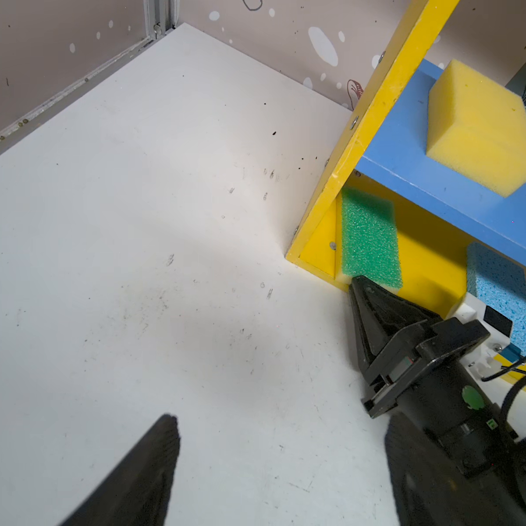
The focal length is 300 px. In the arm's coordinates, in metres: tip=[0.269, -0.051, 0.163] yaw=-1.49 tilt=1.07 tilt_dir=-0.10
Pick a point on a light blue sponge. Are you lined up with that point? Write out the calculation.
Light blue sponge: at (499, 292)
Spot straight below the gripper: (216, 444)
Gap right in the image: about 0.310 m
Gap up in the image: about 0.146 m
Image right, in the arm's axes = (cos(yaw), sin(yaw)) = (cos(-1.49), sin(-1.49)) = (0.081, -0.997)
Image up, in the arm's axes = (-sin(yaw), cos(yaw)) = (0.997, 0.081)
Move = gap right * image right + gap up * image up = 0.310 * (0.081, -0.997) + 0.146 * (0.997, 0.081) = (0.171, -0.297) m
New position = tip + move = (0.269, -0.051) + (0.171, -0.297) = (0.440, -0.348) m
Length of the move = sqrt(0.171^2 + (-0.297)^2) = 0.343 m
Lined up (within 0.02 m)? 0.343 >= 0.02, so no
